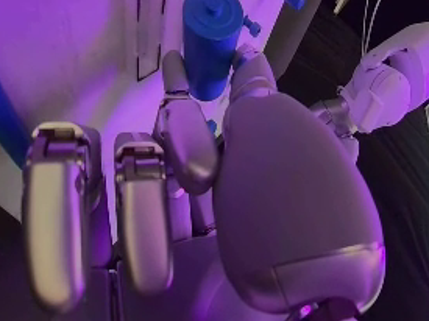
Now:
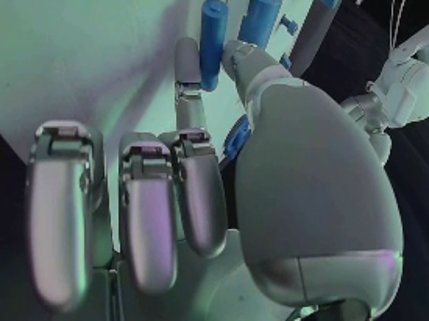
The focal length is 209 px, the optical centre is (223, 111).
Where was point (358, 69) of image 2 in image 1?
[332, 76]
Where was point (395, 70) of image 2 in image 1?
[365, 75]
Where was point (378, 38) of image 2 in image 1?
[354, 46]
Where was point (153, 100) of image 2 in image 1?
[91, 103]
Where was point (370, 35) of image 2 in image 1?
[346, 43]
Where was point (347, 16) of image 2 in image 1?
[323, 24]
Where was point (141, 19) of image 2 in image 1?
[66, 16]
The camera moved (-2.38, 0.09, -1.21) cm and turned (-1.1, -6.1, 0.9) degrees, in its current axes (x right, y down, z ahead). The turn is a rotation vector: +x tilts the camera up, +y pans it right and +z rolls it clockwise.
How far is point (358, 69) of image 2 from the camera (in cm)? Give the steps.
In image 1: (332, 76)
Lens distortion: too large to triangulate
Depth ~ 141.7 cm
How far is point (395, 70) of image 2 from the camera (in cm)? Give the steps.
In image 1: (365, 75)
Lens distortion: too large to triangulate
Depth ~ 28.8 cm
